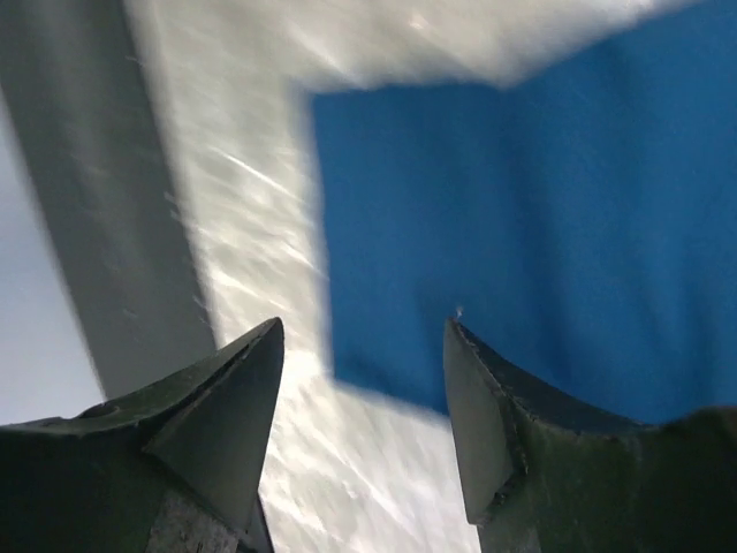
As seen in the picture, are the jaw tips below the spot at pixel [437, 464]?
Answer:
No.
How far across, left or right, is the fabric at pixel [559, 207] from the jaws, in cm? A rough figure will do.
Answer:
About 8 cm to the right.
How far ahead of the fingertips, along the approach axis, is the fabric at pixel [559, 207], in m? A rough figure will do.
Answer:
Around 0.06 m to go.
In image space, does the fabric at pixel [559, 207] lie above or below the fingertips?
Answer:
The fabric at pixel [559, 207] appears above the fingertips in the picture.
